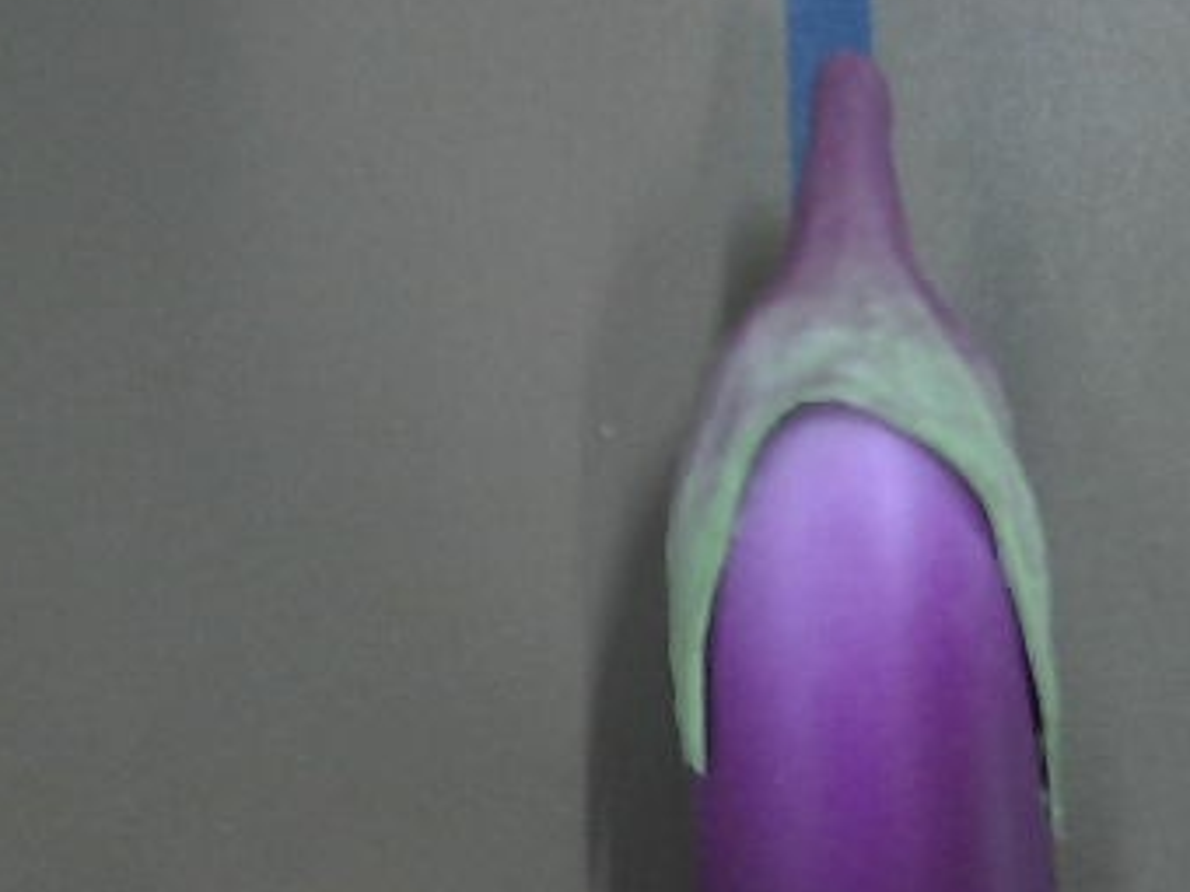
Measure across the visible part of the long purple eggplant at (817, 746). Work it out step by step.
Actual size ~ 3.7 cm
Endpoints: (688, 752), (1051, 737)
Apparent size = sqrt((1051 - 688)**2 + (752 - 737)**2) = 363 px
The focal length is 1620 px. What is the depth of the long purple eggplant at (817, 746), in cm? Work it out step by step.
Depth = focal length * actual size / apparent size = 1620 * 3.7 / 363 = 16.5 cm
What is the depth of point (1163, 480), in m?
0.19
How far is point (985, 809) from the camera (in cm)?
15.3
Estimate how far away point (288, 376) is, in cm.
18.5
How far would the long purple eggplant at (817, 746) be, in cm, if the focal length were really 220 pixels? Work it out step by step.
Depth = focal length * actual size / apparent size = 220 * 3.7 / 363 = 2.2 cm
